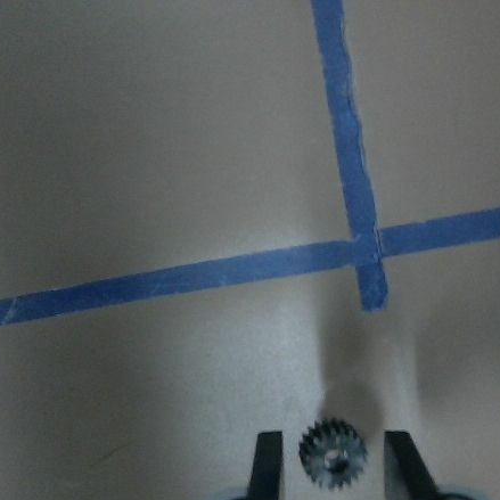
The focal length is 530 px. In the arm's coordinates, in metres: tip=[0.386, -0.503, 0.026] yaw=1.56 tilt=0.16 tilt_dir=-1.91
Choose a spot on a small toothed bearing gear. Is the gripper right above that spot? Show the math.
Small toothed bearing gear: at (332, 459)
Going straight down, the gripper lands at: (340, 428)
Gap right in the picture: about -0.003 m
Gap up in the picture: about -0.011 m
Picture right, in the arm's axes = (cos(yaw), sin(yaw)) = (cos(1.56), sin(1.56)) = (0.011, 1.000)
Picture up, in the arm's axes = (-sin(yaw), cos(yaw)) = (-1.000, 0.011)
Move = gap right * picture right + gap up * picture up = -0.003 * (0.011, 1.000) + (-0.011) * (-1.000, 0.011) = (0.011, -0.003) m
New position = tip + move = (0.386, -0.503) + (0.011, -0.003) = (0.397, -0.506) m
Distance to move = sqrt(0.011^2 + (-0.003)^2) = 0.011 m
Lined up (within 0.02 m)? 0.011 < 0.02, so yes
